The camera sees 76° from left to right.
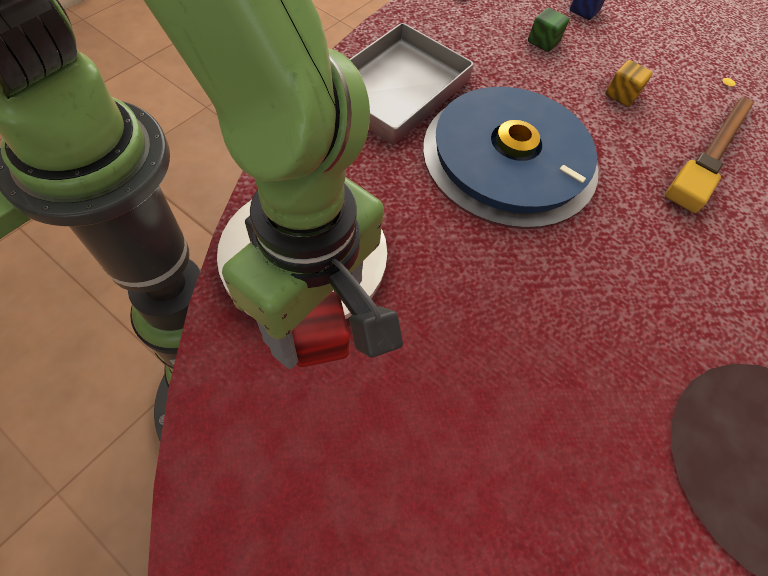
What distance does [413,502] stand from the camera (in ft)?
1.739

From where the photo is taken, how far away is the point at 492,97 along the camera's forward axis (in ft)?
2.636

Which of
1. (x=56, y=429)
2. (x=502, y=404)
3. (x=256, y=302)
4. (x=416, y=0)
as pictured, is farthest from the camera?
(x=56, y=429)

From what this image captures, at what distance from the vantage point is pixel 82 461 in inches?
48.93

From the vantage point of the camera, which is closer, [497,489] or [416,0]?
[497,489]

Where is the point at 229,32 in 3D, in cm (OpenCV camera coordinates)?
(-6.1, -10.0, 19.3)

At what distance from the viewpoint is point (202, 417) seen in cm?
55.7

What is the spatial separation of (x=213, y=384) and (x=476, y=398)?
0.311 metres

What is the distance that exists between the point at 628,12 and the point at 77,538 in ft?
5.535

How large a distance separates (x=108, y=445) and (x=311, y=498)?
3.244 feet

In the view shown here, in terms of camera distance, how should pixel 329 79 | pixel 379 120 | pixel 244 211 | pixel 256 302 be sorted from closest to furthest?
pixel 329 79 → pixel 256 302 → pixel 244 211 → pixel 379 120

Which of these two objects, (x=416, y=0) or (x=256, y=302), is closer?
(x=256, y=302)

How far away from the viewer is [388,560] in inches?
19.75

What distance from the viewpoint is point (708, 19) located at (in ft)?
3.351

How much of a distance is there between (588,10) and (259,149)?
100.2 centimetres

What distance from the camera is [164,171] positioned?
0.535m

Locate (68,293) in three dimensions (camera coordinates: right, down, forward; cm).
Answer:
(-93.4, 1.6, 146.2)

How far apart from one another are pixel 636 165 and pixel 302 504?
2.334 ft

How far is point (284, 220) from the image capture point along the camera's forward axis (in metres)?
0.270

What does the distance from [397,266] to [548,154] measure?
0.299 metres

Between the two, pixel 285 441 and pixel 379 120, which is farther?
pixel 379 120

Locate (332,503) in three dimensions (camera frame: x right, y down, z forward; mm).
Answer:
(-55, 229, 524)

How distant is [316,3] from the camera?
224.3 centimetres
